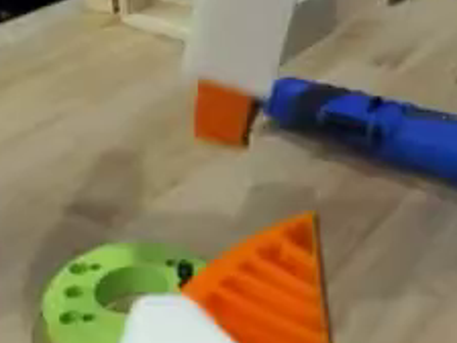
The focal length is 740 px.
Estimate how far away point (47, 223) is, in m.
0.46
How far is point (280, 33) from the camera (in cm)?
28.1
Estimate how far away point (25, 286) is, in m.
0.41
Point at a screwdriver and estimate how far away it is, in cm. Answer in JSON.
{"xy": [435, 143], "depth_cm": 51.0}
